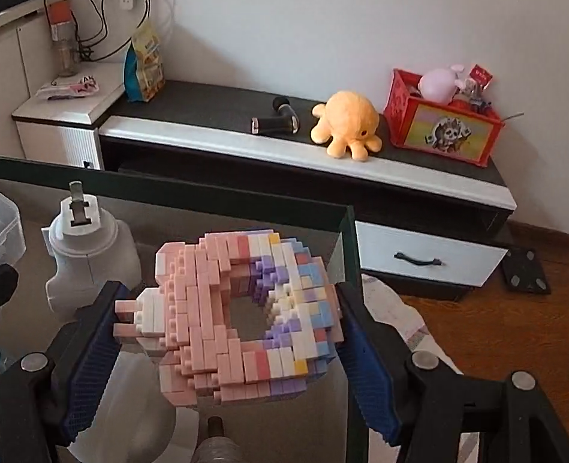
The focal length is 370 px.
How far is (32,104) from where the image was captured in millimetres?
850

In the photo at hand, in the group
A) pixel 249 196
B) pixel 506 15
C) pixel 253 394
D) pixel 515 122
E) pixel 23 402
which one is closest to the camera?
pixel 23 402

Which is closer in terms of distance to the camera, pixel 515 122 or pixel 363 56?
pixel 363 56

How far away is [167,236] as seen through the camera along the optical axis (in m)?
0.216

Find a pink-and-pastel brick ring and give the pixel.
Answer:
(244,318)

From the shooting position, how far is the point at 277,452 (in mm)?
153

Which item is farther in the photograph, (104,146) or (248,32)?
(248,32)

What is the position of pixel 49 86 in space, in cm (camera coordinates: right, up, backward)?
(-71.5, 44.2, -90.7)

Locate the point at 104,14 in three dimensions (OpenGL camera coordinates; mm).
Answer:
(-566, 700, -942)

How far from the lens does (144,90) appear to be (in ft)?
3.195

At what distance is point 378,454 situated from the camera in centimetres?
15.9

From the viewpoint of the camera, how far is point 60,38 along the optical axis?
89.3cm

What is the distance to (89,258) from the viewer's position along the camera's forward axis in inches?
6.49

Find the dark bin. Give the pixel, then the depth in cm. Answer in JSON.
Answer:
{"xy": [345, 265], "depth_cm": 19.2}

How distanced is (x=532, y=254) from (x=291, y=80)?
126.5 cm

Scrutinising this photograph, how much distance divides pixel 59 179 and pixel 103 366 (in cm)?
15.5

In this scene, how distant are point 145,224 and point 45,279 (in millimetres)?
73

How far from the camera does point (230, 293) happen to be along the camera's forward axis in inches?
4.03

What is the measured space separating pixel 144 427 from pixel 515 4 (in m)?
1.332
